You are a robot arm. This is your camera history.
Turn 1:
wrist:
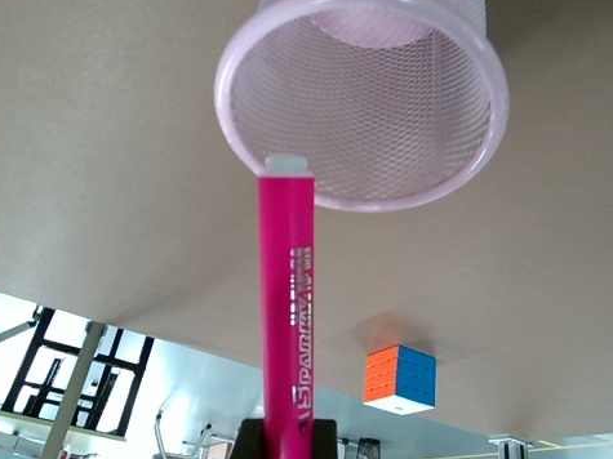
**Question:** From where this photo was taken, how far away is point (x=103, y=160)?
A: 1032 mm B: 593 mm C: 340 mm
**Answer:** C: 340 mm

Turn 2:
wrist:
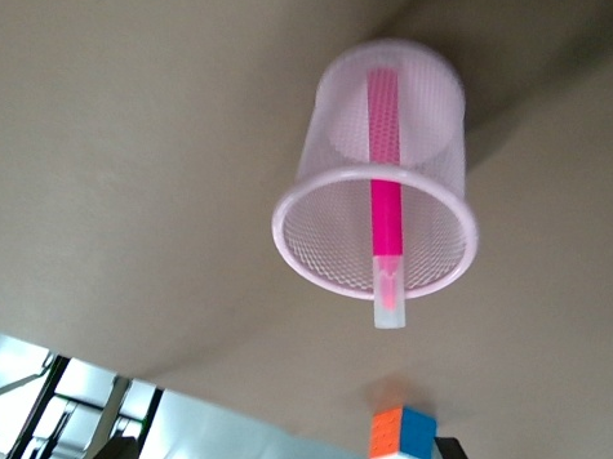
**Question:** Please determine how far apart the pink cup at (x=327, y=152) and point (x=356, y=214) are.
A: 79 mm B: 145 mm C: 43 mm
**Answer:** A: 79 mm

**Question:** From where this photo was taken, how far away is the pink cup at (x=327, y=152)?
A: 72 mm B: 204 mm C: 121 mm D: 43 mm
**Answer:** B: 204 mm

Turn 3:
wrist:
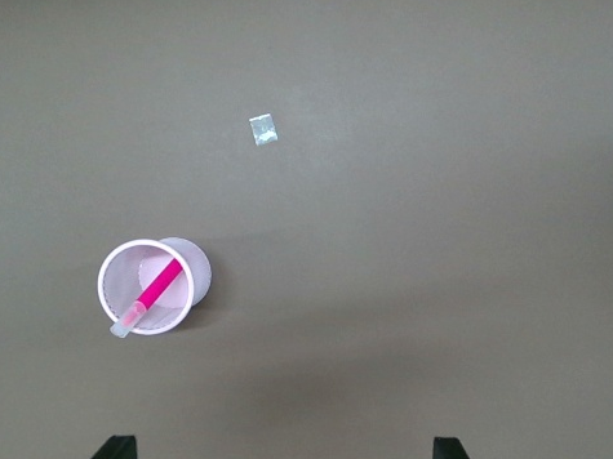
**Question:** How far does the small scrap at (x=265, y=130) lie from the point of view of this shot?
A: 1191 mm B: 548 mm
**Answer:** B: 548 mm

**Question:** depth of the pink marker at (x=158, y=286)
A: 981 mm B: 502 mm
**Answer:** B: 502 mm

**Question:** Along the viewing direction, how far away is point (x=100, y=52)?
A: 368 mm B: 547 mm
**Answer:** B: 547 mm

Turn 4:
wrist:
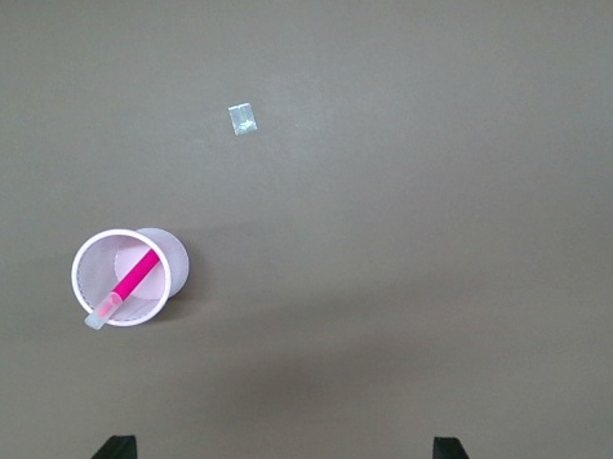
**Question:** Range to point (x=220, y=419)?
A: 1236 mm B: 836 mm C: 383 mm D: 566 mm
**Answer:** D: 566 mm

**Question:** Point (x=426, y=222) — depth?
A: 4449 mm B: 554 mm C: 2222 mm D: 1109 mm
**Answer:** B: 554 mm

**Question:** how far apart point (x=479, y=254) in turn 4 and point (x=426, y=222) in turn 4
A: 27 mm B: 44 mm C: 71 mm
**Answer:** C: 71 mm

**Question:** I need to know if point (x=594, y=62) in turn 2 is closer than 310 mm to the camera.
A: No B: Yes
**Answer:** B: Yes

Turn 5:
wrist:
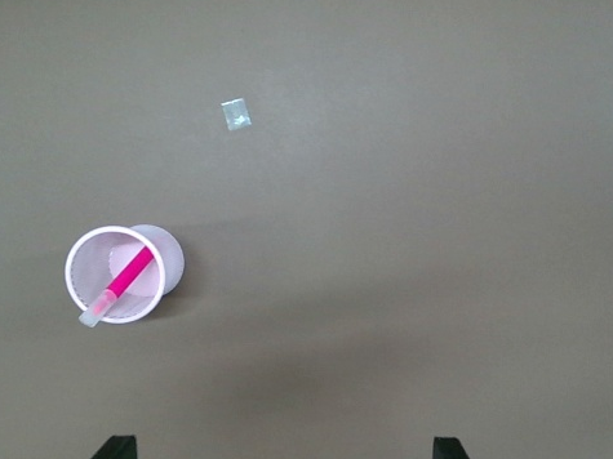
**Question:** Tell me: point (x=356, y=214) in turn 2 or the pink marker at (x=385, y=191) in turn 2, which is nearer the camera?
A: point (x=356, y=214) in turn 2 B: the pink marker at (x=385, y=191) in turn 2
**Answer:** B: the pink marker at (x=385, y=191) in turn 2

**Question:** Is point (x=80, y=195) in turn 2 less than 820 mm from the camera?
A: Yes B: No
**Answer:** A: Yes

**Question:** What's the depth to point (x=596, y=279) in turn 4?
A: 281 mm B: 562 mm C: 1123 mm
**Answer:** B: 562 mm

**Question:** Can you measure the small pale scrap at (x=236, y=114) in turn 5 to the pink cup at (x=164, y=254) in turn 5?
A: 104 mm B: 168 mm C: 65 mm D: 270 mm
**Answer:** B: 168 mm

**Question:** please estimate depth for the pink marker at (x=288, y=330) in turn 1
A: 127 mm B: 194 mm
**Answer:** A: 127 mm

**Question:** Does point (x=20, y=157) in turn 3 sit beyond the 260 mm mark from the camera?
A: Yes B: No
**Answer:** A: Yes

